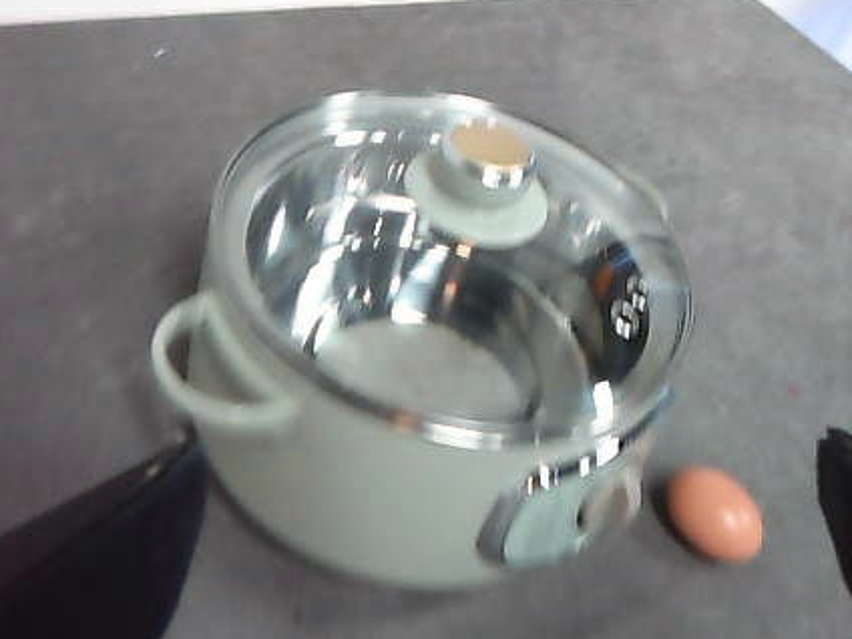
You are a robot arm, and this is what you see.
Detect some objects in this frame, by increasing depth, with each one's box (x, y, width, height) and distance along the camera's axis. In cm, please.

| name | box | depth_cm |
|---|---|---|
| brown egg | [667, 466, 97, 97] | 50.9 |
| glass pot lid | [205, 92, 486, 356] | 56.8 |

